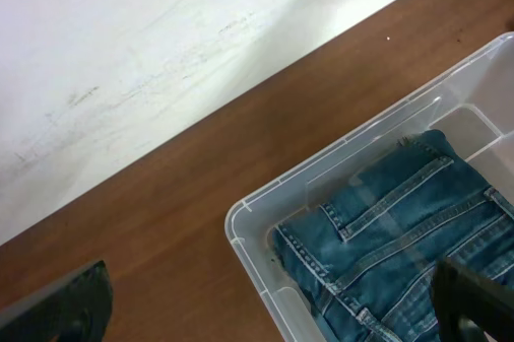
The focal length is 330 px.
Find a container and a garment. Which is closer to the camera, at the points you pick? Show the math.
Container: at (510, 104), depth: about 41.0 cm
Garment: at (418, 211), depth: about 34.3 cm
Comparison: 34.3 < 41.0
Closer to the camera: garment
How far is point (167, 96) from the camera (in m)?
0.45
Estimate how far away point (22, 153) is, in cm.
39.2
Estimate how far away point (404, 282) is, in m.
0.33
